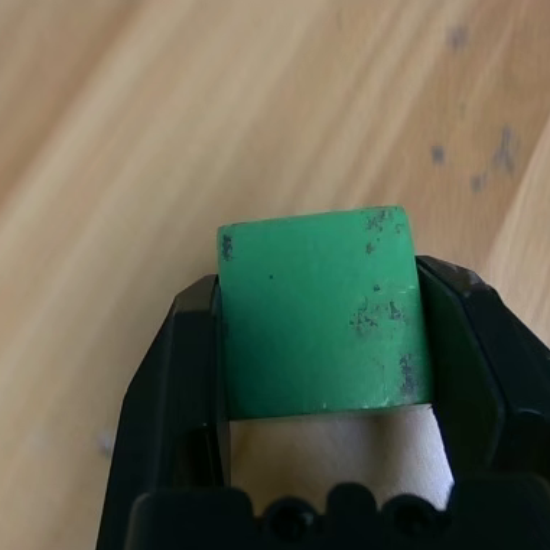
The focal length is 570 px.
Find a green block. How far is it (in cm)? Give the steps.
Location: (325, 337)
Edge pixels: (311, 216), (332, 411)
Apparent span = √((332 - 311)² + (411 - 216)²) = 196 px
Real span ≈ 4.1 cm
Depth = focal length · real span / apparent span = 570 · 4.1 / 196 = 11.9 cm
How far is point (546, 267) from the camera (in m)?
0.161
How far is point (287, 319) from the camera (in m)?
0.117
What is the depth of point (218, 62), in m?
0.193
